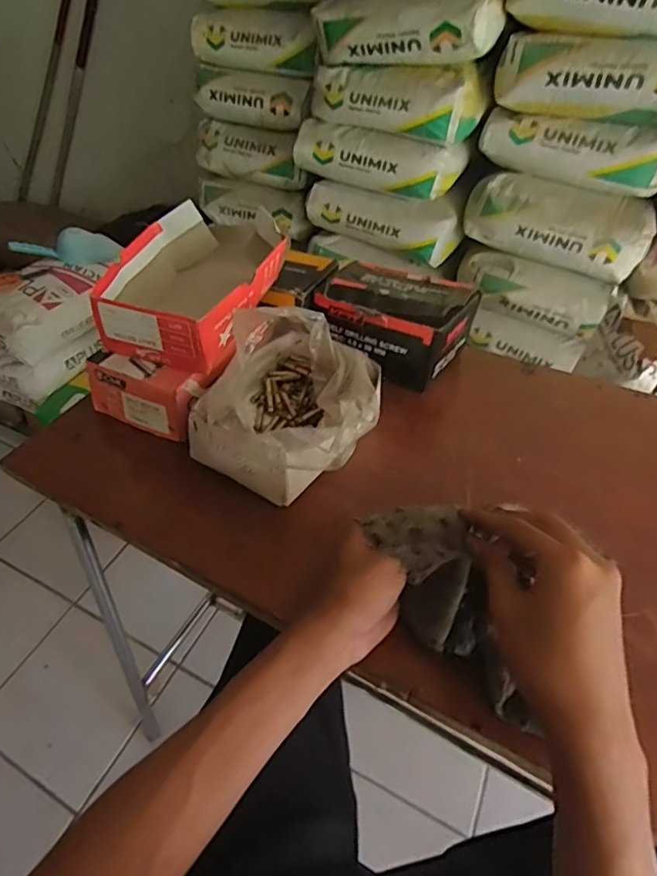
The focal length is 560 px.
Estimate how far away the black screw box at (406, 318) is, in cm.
71.8
